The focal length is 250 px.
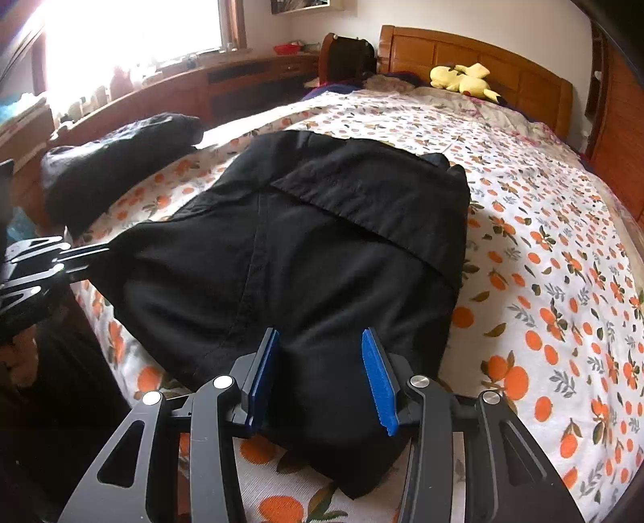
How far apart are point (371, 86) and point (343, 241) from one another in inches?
59.35

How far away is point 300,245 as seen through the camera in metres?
0.153

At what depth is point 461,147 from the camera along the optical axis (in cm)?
50.3

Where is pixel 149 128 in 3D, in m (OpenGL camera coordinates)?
(-0.352, 0.296, -0.347)

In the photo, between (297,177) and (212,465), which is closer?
(212,465)

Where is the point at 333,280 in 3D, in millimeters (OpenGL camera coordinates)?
(6, -4, -143)

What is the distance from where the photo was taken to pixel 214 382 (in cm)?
7.2

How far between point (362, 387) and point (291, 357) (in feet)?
0.128

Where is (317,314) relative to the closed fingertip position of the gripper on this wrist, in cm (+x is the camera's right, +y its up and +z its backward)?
(-0.4, 1.4, -0.4)

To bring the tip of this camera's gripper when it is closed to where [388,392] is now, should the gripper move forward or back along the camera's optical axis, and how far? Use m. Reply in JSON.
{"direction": "back", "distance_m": 0.058}

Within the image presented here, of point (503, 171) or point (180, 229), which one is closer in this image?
point (180, 229)

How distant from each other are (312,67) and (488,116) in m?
1.345

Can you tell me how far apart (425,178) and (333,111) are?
590mm

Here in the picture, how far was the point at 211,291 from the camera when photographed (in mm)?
134

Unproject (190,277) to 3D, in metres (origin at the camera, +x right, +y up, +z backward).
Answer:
(-0.079, -0.002, -0.135)

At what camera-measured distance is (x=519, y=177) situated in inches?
15.98

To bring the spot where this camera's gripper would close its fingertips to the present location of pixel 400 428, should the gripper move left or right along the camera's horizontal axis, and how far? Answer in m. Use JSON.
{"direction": "right", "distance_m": 0.022}

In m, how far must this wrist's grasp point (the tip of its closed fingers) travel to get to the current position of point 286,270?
0.047

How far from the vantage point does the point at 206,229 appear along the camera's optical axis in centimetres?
15.2

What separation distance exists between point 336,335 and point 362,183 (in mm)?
118

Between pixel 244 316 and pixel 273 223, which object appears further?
pixel 273 223

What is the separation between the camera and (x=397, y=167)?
192 mm

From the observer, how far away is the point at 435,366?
0.407 feet

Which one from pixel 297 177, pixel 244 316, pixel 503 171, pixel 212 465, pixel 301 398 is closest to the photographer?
pixel 212 465

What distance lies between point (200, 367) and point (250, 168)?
154 millimetres

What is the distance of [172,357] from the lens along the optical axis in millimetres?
116

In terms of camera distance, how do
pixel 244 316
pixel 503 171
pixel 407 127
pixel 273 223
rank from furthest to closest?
pixel 407 127, pixel 503 171, pixel 273 223, pixel 244 316
